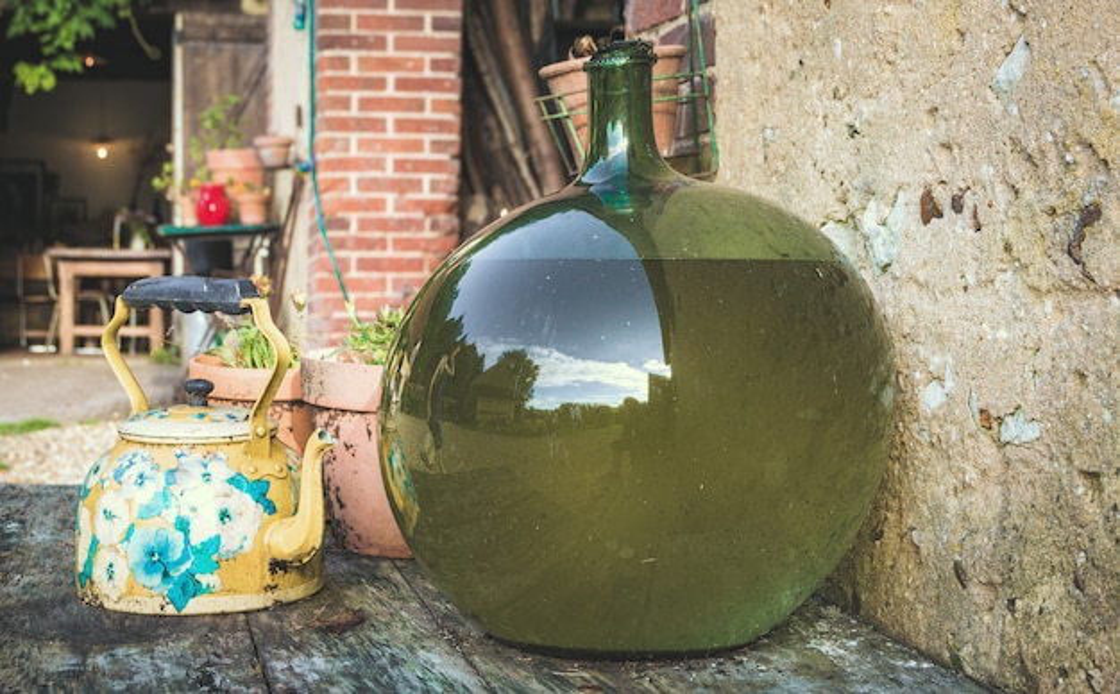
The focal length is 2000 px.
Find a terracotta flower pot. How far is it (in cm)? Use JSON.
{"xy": [353, 453], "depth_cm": 174.7}
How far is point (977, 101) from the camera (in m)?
1.426
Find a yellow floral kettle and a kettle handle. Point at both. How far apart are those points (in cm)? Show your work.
Yellow floral kettle: at (201, 485), depth ≈ 152.6 cm
Kettle handle: at (206, 303), depth ≈ 155.7 cm
Offset across the image ≈ 14.0 cm
Depth offset = 155.7 − 152.6 = 3.1 cm
Distance = √(offset across the image² + depth offset²) = √(14.0² + 3.1²) = 14.3 cm
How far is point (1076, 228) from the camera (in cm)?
134.4
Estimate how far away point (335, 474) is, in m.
1.766
